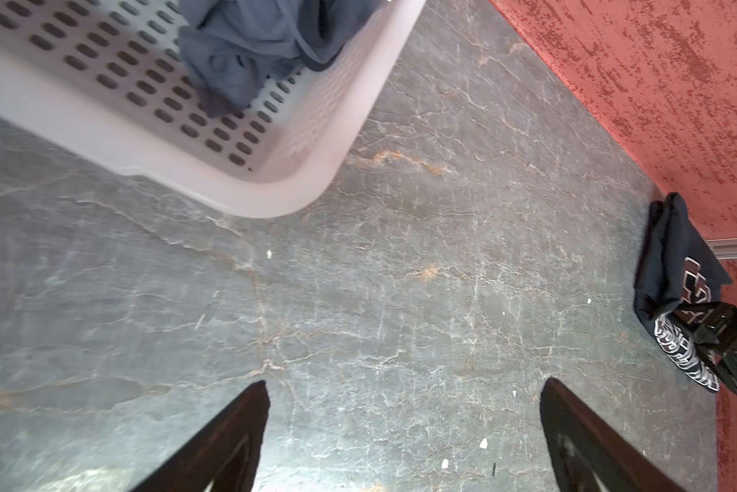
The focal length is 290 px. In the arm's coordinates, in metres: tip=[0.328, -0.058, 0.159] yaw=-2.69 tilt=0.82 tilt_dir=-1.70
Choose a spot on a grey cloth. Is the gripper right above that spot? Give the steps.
Grey cloth: pixel (273, 22)
Where the gripper would land: (306, 333)
Error right in the picture ≈ -0.044 m
Error up in the picture ≈ 0.182 m
Picture right, in the arm's axes = (cos(yaw), sin(yaw)) = (cos(-2.69), sin(-2.69)) = (-0.900, -0.436)
Picture up, in the arm's axes = (-sin(yaw), cos(yaw)) = (0.436, -0.900)
Move = error right × picture right + error up × picture up = -0.044 × (-0.900, -0.436) + 0.182 × (0.436, -0.900) = (0.119, -0.145) m
New position = tip + move = (0.328, -0.058) + (0.119, -0.145) = (0.447, -0.203) m
Distance to move = √(0.119² + (-0.145)²) = 0.188 m
Lined up (within 0.02 m)? 0.188 ≥ 0.02, so no
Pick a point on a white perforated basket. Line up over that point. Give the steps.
White perforated basket: pixel (88, 73)
Where the gripper would land: (306, 333)
Error right in the picture ≈ -0.137 m
Error up in the picture ≈ 0.150 m
Picture right, in the arm's axes = (cos(yaw), sin(yaw)) = (cos(-2.69), sin(-2.69)) = (-0.900, -0.436)
Picture up, in the arm's axes = (-sin(yaw), cos(yaw)) = (0.436, -0.900)
Move = error right × picture right + error up × picture up = -0.137 × (-0.900, -0.436) + 0.150 × (0.436, -0.900) = (0.189, -0.075) m
New position = tip + move = (0.328, -0.058) + (0.189, -0.075) = (0.517, -0.133) m
Distance to move = √(0.189² + (-0.075)²) = 0.203 m
Lined up before moving (within 0.02 m)? 0.203 ≥ 0.02, so no
